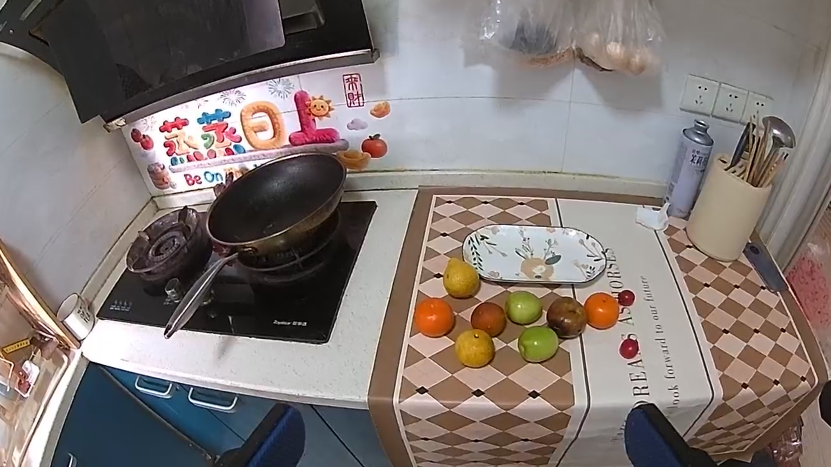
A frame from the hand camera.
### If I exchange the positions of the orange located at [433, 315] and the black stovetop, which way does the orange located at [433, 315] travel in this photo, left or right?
Left.

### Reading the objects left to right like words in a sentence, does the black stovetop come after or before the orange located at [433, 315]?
Before.

